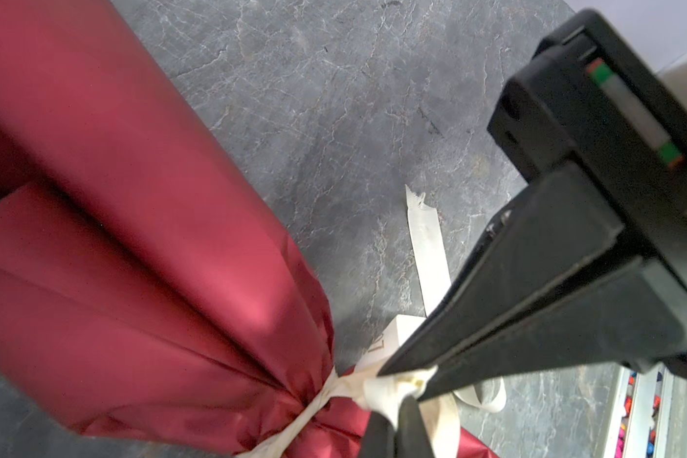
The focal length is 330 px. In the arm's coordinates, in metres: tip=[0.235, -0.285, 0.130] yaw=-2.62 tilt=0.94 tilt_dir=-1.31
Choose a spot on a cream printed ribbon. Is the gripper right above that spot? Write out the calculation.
Cream printed ribbon: pixel (370, 389)
Where the gripper would land: (339, 411)
Gap right in the image: about -0.006 m, after correcting for the viewing angle (in raw pixels, the point is right of the landing spot)
Gap up in the image: about 0.008 m
Image right, in the arm's axes = (cos(yaw), sin(yaw)) = (cos(-2.62), sin(-2.62)) = (-0.867, -0.498)
Image up, in the arm's axes = (-sin(yaw), cos(yaw)) = (0.498, -0.867)
Move = gap right * image right + gap up * image up = -0.006 * (-0.867, -0.498) + 0.008 * (0.498, -0.867) = (0.009, -0.004) m
New position = tip + move = (0.235, -0.285) + (0.009, -0.004) = (0.244, -0.289) m
Distance to move = sqrt(0.009^2 + (-0.004)^2) = 0.010 m
Lined up (within 0.02 m)? 0.010 < 0.02, so yes
